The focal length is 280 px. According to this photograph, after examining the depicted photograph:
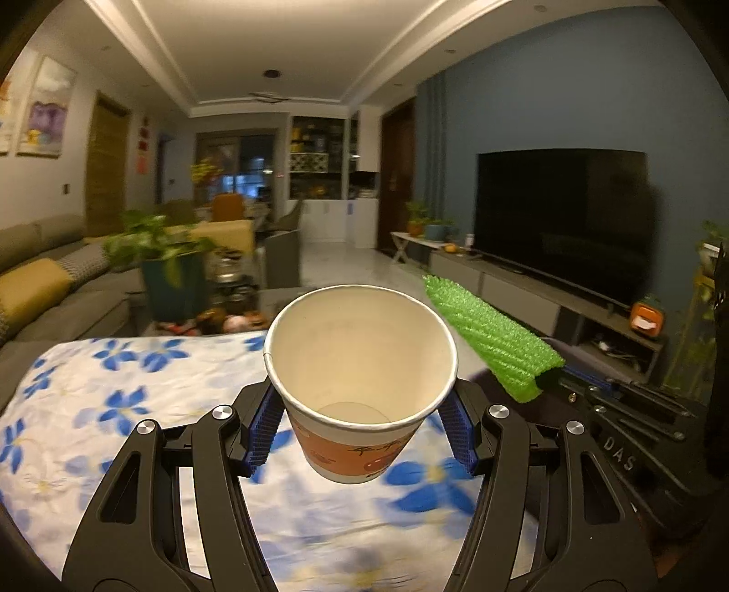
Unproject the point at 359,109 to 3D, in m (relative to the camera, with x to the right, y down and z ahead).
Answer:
(-0.048, -2.954, 3.807)

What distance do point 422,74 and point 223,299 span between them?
3.284m

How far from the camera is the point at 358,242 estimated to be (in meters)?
4.564

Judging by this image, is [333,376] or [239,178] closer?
[333,376]

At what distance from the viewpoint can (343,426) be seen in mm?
71

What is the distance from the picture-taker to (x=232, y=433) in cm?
6.9

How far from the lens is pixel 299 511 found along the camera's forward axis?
0.570 ft

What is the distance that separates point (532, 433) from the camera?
6.7 cm

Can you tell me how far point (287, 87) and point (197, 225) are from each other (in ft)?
9.599

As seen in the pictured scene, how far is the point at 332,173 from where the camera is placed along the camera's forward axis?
462.8 cm

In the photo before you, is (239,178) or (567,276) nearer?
(567,276)

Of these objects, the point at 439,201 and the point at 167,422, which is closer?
the point at 167,422

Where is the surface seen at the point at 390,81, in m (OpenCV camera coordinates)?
(0.359, -2.692, 2.812)

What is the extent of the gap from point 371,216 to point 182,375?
4.354 metres

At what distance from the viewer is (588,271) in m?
1.184

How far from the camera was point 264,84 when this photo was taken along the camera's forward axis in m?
3.041

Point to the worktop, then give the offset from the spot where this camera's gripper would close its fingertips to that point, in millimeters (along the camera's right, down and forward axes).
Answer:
(136,410), offset (-301, 124, 123)

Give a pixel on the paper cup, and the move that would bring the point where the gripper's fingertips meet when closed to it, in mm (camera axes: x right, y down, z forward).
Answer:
(359, 378), offset (-1, 7, -2)

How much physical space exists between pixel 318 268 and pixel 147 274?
8.876 ft
